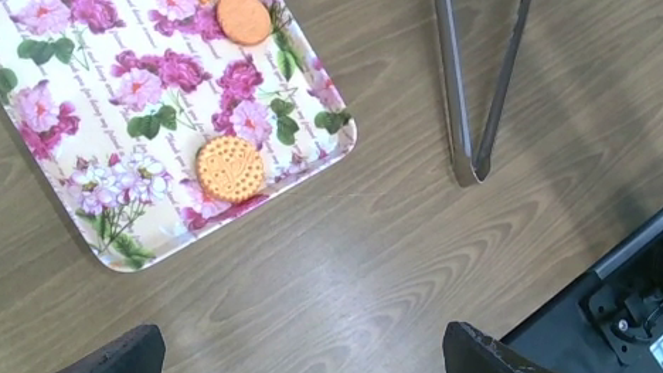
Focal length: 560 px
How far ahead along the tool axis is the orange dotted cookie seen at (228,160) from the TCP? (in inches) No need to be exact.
9 inches.
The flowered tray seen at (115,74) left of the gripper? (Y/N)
Y.
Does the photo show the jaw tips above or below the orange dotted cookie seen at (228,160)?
Below.
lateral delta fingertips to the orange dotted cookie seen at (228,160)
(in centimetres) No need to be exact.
5 centimetres to the left.
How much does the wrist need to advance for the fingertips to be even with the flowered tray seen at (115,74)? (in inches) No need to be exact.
11 inches.
